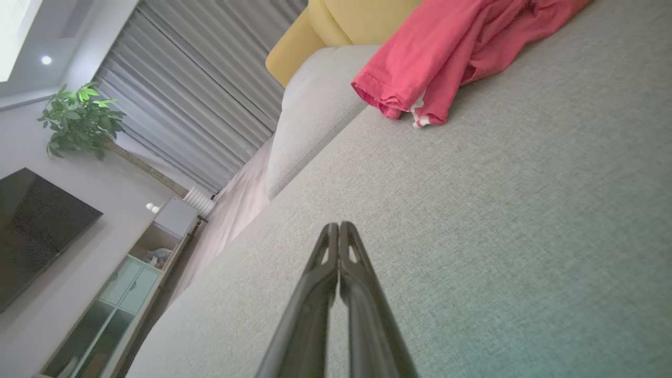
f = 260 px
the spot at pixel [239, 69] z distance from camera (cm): 332
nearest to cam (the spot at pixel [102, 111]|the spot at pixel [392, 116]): spot at pixel [392, 116]
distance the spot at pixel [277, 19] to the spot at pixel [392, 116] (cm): 365
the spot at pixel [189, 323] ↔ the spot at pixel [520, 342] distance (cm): 42
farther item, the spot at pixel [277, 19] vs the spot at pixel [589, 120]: spot at pixel [277, 19]
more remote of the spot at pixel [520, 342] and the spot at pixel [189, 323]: spot at pixel [189, 323]
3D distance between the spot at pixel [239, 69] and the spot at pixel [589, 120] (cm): 389
